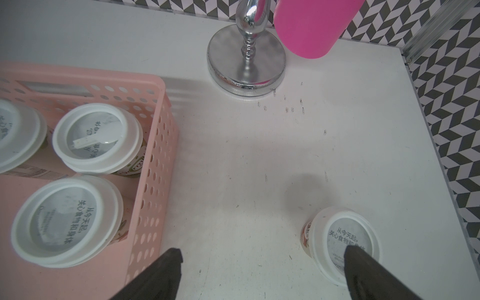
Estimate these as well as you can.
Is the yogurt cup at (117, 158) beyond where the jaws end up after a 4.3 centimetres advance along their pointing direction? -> yes
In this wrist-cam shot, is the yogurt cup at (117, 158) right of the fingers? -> no
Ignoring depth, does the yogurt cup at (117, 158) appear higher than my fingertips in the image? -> yes
